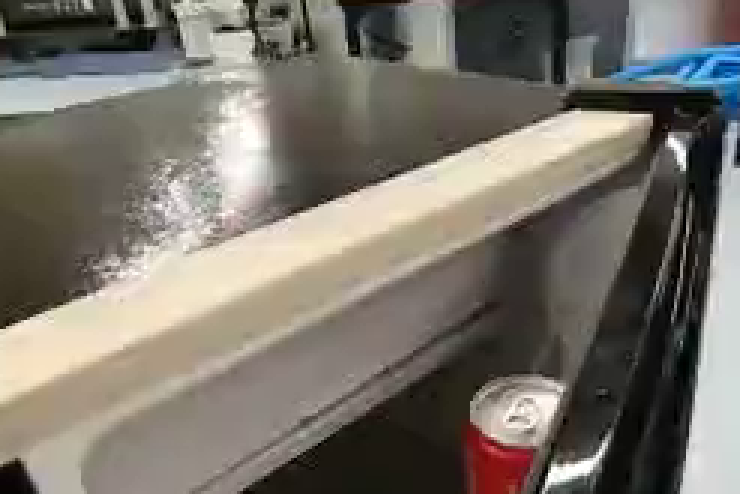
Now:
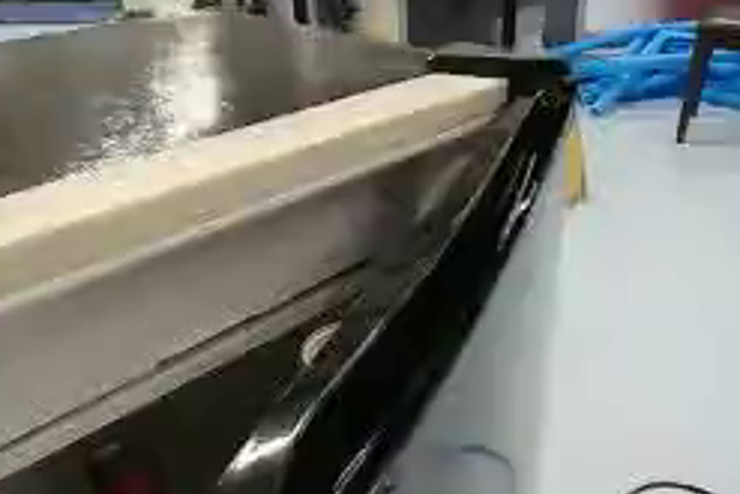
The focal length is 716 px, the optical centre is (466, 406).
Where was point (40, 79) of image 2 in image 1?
[172, 131]
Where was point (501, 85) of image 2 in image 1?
[647, 119]
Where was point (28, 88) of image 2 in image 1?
[163, 141]
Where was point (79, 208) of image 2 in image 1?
[261, 271]
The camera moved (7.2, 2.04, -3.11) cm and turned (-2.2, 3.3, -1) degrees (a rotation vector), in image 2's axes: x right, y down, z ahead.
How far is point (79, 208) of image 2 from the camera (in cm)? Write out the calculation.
In image 1: (261, 271)
Lens distortion: small
Without the rotation = (261, 271) rotated by (2.2, -3.3, 1) degrees = (216, 235)
Disparity in x = 216 − 79 = 137 px
Pixels from centre = 216 − 466 = -250 px
Depth = (focal length × move right − pixels from centre × move ahead) ÷ disparity = (716 × 7.2 − (-250) × (-3.11)) ÷ 137 = (5155.2 − 777.5) ÷ 137 = 4377.7 ÷ 137 = 32.0 cm
